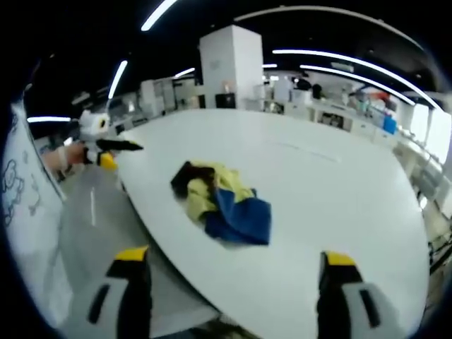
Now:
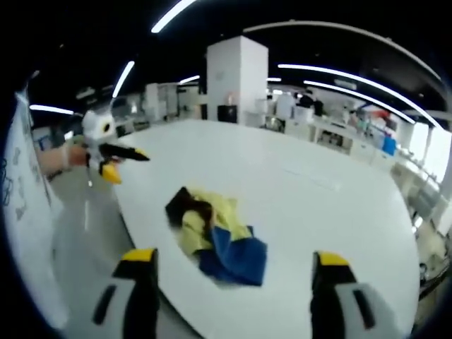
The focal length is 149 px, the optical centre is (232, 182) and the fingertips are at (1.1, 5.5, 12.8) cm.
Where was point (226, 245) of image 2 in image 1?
[231, 205]
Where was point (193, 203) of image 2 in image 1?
[196, 171]
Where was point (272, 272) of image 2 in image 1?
[277, 234]
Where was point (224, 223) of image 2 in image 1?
[228, 186]
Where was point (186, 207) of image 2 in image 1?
[190, 177]
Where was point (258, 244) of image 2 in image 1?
[261, 204]
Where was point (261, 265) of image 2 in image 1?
[266, 224]
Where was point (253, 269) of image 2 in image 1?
[258, 227]
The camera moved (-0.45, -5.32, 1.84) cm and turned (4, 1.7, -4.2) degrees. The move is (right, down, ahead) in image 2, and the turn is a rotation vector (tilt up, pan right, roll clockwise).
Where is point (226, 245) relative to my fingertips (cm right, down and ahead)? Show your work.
Same point in image 1: (231, 205)
Lens distortion: too large to triangulate
Estimated depth ≈ 25.4 cm
Right of the camera ≈ -1.1 cm
Down from the camera ≈ 11.4 cm
Offset = (right, down, depth) − fingertips = (-1.1, 11.4, 25.4) − (1.1, 5.5, 12.8) = (-2.2, 5.9, 12.6) cm
If I closed now, would that point be between the fingertips? no
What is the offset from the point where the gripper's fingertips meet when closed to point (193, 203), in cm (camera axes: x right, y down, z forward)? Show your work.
Same point in image 1: (196, 171)
Lens distortion: small
Without the rotation = (196, 171) rotated by (-4, -1.7, 4.2) degrees = (192, 179)
Parallax in y = 179 − 203 = -24 px
Pixels from centre = 179 − 182 = -3 px
Depth = (focal length × move down − pixels from centre × move ahead) ÷ parallax = (149 × (-5.32) − (-3) × 1.84) ÷ (-24) = (-792.68 − (-5.52)) ÷ (-24) = -787.16 ÷ (-24) = 32.8 cm
Right of the camera ≈ -9.0 cm
Down from the camera ≈ 4.7 cm
Offset = (right, down, depth) − fingertips = (-9.0, 4.7, 32.8) − (1.1, 5.5, 12.8) = (-10.1, -0.8, 20.0) cm
If I closed now, would that point be between the fingertips? no
